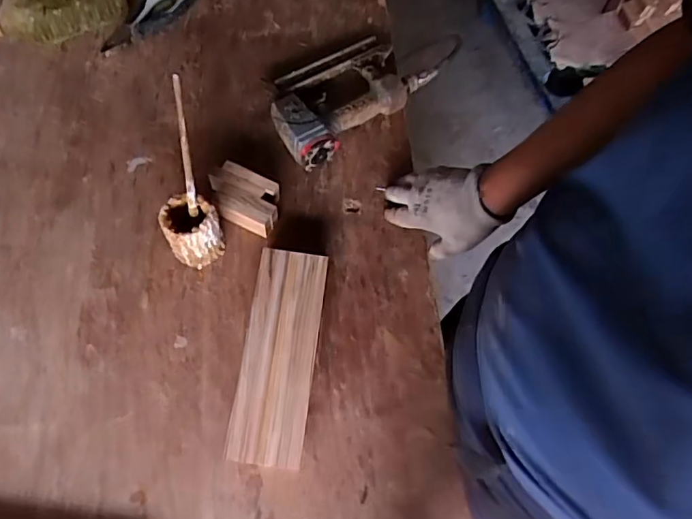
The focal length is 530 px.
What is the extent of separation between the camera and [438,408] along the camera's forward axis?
0.65m

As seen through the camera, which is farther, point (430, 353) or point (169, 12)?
point (169, 12)

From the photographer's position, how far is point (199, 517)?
0.59 m

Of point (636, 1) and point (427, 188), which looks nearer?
point (427, 188)

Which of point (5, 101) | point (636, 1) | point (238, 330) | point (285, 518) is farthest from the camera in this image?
point (636, 1)

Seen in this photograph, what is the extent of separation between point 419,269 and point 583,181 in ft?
1.21

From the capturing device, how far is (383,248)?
0.73 m

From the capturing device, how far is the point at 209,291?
68.2 centimetres

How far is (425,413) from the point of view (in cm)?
64.9

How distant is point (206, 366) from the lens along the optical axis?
0.65m

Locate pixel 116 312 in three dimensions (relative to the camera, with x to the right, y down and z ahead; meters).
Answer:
(-0.294, 0.067, 0.658)

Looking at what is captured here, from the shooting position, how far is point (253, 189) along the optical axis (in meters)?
0.69

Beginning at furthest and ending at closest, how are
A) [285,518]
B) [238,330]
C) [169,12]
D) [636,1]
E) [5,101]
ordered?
[636,1], [169,12], [5,101], [238,330], [285,518]

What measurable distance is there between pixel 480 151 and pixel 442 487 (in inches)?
44.84

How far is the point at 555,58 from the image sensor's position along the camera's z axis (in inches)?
64.89

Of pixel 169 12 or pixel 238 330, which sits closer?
pixel 238 330

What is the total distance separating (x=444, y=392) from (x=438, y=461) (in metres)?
0.08

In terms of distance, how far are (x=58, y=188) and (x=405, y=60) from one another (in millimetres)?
819

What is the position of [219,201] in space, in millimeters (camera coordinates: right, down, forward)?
(-169, -77, 683)

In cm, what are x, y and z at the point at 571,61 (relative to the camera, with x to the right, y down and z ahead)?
(69.7, -61.7, 165.3)

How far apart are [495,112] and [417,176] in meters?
1.21

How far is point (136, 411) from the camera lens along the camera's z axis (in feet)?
2.04

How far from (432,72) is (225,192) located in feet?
1.21
